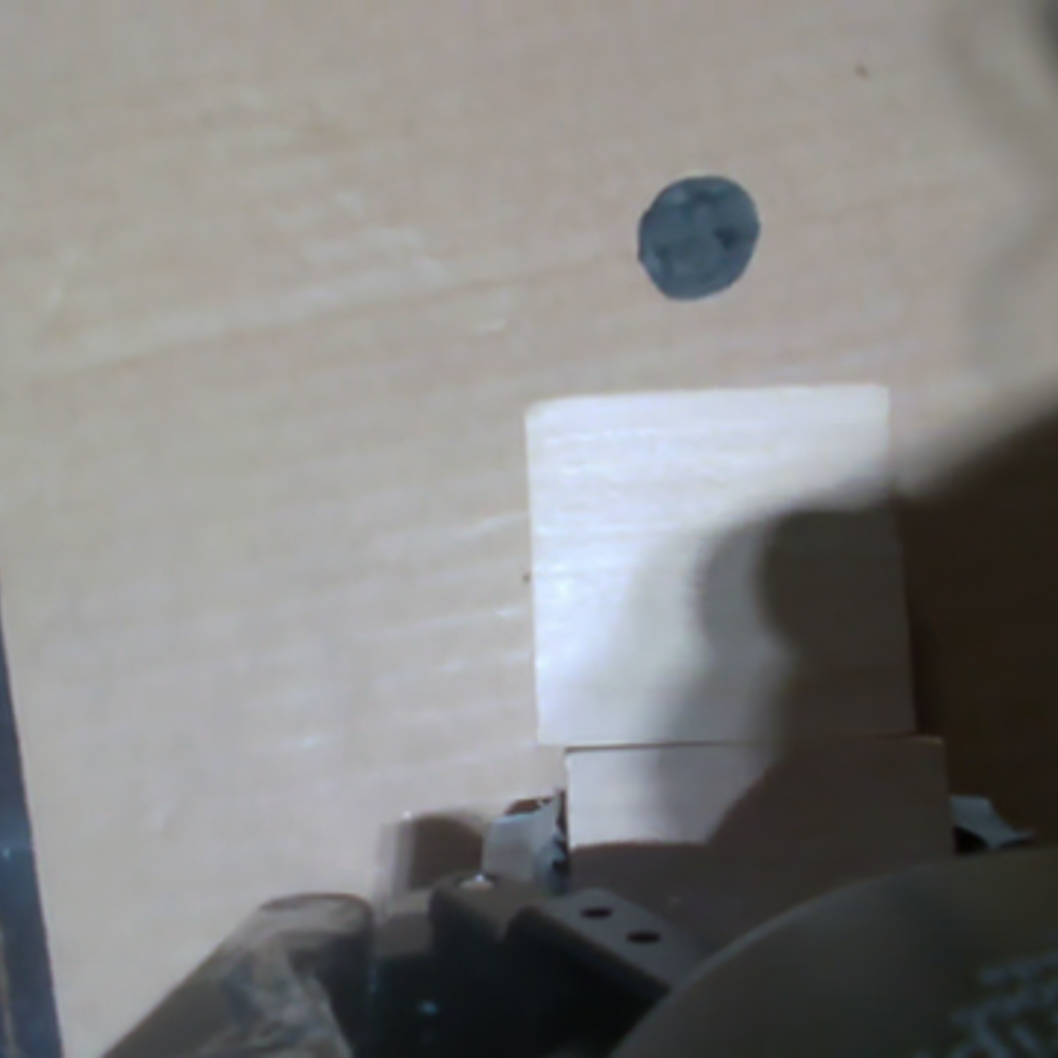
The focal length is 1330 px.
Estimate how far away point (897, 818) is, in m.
0.169
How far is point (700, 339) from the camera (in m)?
0.234
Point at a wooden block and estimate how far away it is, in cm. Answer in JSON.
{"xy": [721, 612], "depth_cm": 17.4}
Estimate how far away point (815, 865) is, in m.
0.169
